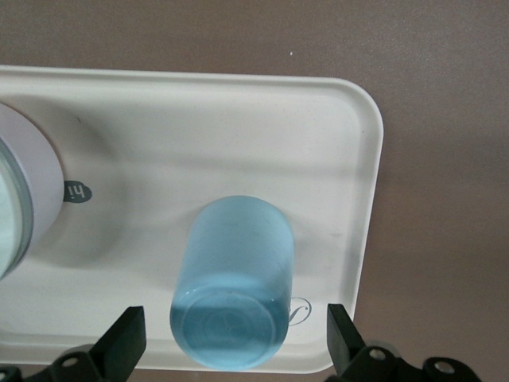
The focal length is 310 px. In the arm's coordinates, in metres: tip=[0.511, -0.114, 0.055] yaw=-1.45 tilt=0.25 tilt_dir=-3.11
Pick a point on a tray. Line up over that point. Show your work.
Tray: at (153, 145)
Going straight down, the gripper lands at: (237, 311)
Error right in the picture ≈ -0.056 m
Error up in the picture ≈ 0.078 m
Picture right, in the arm's axes = (cos(yaw), sin(yaw)) = (cos(-1.45), sin(-1.45)) = (0.121, -0.993)
Picture up, in the arm's axes = (-sin(yaw), cos(yaw)) = (0.993, 0.121)
Move = error right * picture right + error up * picture up = -0.056 * (0.121, -0.993) + 0.078 * (0.993, 0.121) = (0.071, 0.065) m
Target = tip + move = (0.511, -0.114) + (0.071, 0.065) = (0.582, -0.049) m
Length of the move = sqrt(0.071^2 + 0.065^2) = 0.096 m
Lined up already (within 0.02 m)? 0.096 >= 0.02, so no
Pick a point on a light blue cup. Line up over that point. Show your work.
Light blue cup: at (231, 304)
Going straight down, the gripper lands at: (237, 311)
Error right in the picture ≈ 0.001 m
Error up in the picture ≈ 0.026 m
Picture right, in the arm's axes = (cos(yaw), sin(yaw)) = (cos(-1.45), sin(-1.45)) = (0.121, -0.993)
Picture up, in the arm's axes = (-sin(yaw), cos(yaw)) = (0.993, 0.121)
Move = error right * picture right + error up * picture up = 0.001 * (0.121, -0.993) + 0.026 * (0.993, 0.121) = (0.026, 0.002) m
Target = tip + move = (0.511, -0.114) + (0.026, 0.002) = (0.537, -0.112) m
Length of the move = sqrt(0.026^2 + 0.002^2) = 0.026 m
Lined up already (within 0.02 m)? 0.026 >= 0.02, so no
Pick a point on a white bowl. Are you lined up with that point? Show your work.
White bowl: at (30, 170)
Going straight down, the gripper lands at: (237, 311)
Error right in the picture ≈ -0.110 m
Error up in the picture ≈ 0.073 m
Picture right, in the arm's axes = (cos(yaw), sin(yaw)) = (cos(-1.45), sin(-1.45)) = (0.121, -0.993)
Picture up, in the arm's axes = (-sin(yaw), cos(yaw)) = (0.993, 0.121)
Move = error right * picture right + error up * picture up = -0.110 * (0.121, -0.993) + 0.073 * (0.993, 0.121) = (0.059, 0.118) m
Target = tip + move = (0.511, -0.114) + (0.059, 0.118) = (0.570, 0.004) m
Length of the move = sqrt(0.059^2 + 0.118^2) = 0.132 m
Lined up (within 0.02 m)? 0.132 >= 0.02, so no
